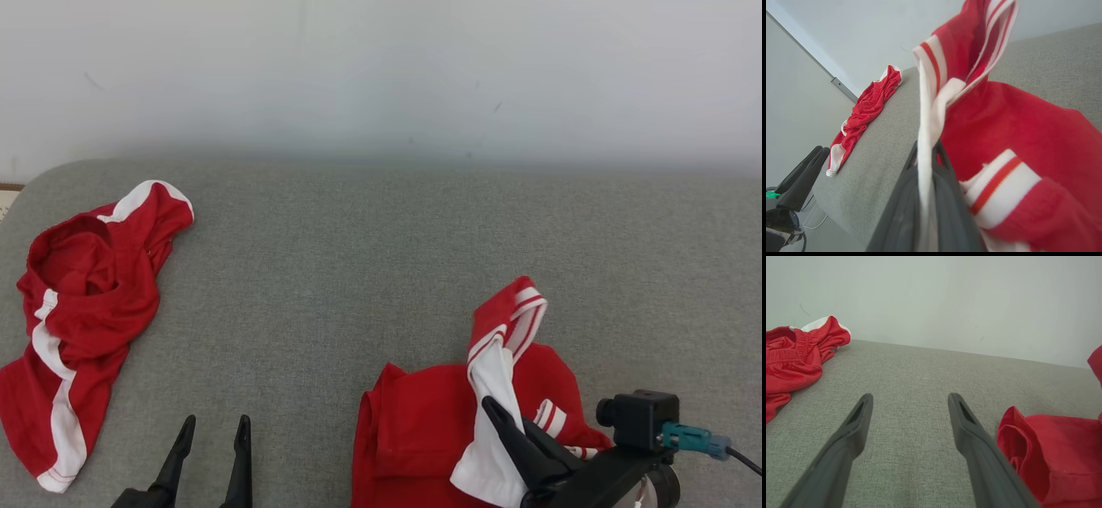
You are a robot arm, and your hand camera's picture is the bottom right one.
From the camera, how far is pixel (1017, 349) (mm)? Leave out the unit.
671
what's the real distance pixel (793, 379) to the shorts at (772, 366)
Use mm. Leave out the unit.
28
Compute the depth of pixel (928, 404) in camera coordinates. Use mm. Leave out the unit.
247
Pixel (782, 283) or the shorts at (772, 366): which one is farther away from the camera?
pixel (782, 283)
